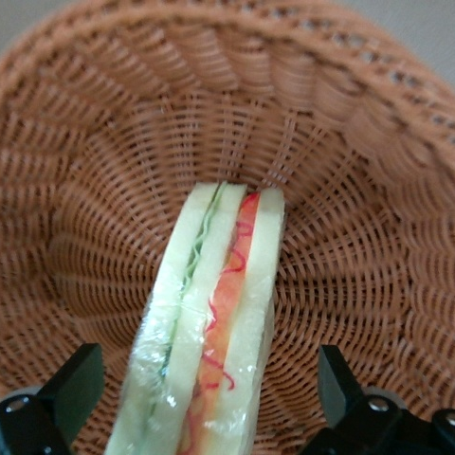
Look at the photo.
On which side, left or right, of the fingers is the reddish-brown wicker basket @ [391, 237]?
Right
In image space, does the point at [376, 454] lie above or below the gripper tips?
Below
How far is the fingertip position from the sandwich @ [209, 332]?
2 centimeters
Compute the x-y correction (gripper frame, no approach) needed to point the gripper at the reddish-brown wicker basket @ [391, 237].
Right 9 centimeters, up 5 centimeters
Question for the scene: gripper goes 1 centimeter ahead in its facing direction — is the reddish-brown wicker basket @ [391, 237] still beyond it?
Yes
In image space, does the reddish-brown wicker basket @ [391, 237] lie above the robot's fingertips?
Yes
